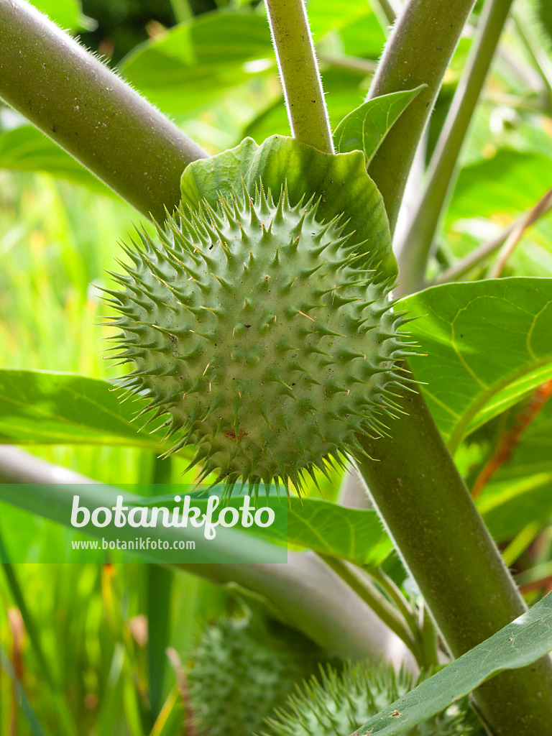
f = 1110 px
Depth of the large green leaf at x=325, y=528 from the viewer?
19.0 centimetres
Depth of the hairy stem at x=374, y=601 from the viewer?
20.1 centimetres
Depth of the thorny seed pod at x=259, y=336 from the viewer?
14.8 centimetres
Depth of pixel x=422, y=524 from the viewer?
16.6 centimetres
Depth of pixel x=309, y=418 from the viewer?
15.0 centimetres
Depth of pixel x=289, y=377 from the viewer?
14.9 centimetres
